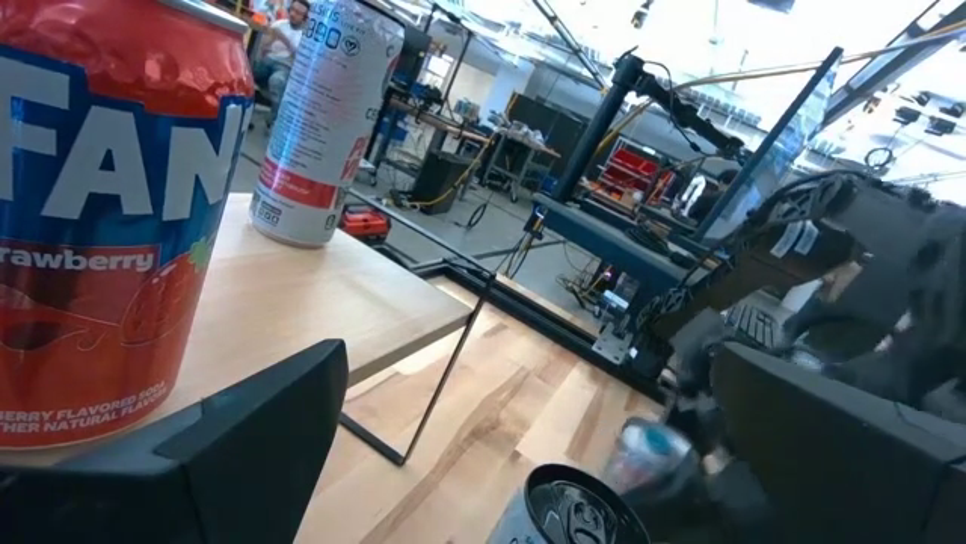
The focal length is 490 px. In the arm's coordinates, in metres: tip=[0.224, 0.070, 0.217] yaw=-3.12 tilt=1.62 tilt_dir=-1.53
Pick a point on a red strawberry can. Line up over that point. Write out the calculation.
Red strawberry can: pixel (106, 227)
Where the gripper would land: below the image
Offset right in the image ≈ -0.101 m
Offset up in the image ≈ 0.011 m
Image right, in the arm's axes = (cos(yaw), sin(yaw)) = (cos(-3.12), sin(-3.12)) = (-1.000, -0.022)
Image up, in the arm's axes = (-sin(yaw), cos(yaw)) = (0.022, -1.000)
Move = offset right · image right + offset up · image up = -0.101 · (-1.000, -0.022) + 0.011 · (0.022, -1.000) = (0.101, -0.009) m
Target = tip + move = (0.224, 0.070) + (0.101, -0.009) = (0.325, 0.061) m
Length of the move = √(0.101² + (-0.009)²) = 0.101 m
Lined up already (within 0.02 m)? 0.101 ≥ 0.02, so no
